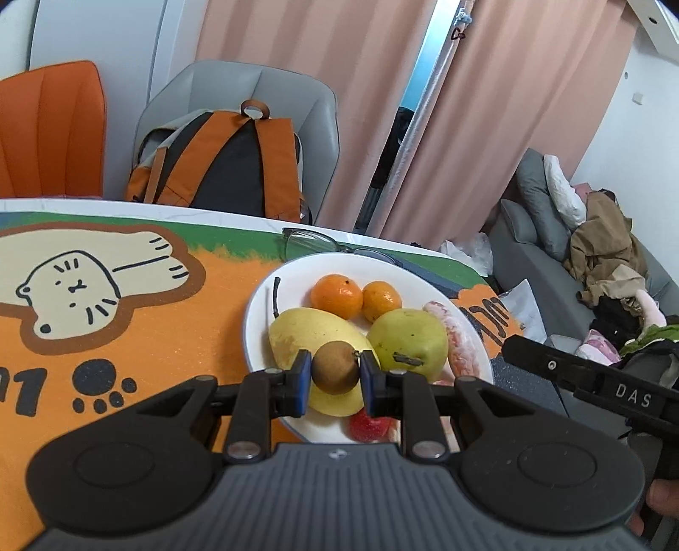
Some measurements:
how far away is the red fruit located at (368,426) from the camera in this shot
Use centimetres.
19.1 centimetres.

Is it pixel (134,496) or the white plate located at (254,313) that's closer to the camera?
pixel (134,496)

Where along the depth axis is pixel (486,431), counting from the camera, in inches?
I'd say 2.4 inches.

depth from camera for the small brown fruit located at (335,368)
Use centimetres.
Around 13.8 centimetres.

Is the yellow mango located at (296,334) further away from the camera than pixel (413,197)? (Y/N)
N

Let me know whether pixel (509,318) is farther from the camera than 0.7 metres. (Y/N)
N

